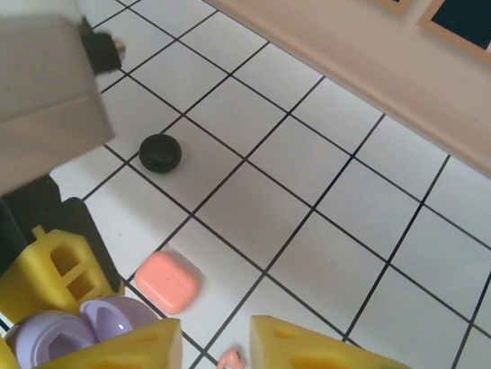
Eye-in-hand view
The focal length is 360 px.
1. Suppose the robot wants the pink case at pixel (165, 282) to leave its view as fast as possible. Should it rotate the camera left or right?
right
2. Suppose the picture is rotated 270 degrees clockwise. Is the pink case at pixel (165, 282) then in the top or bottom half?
bottom
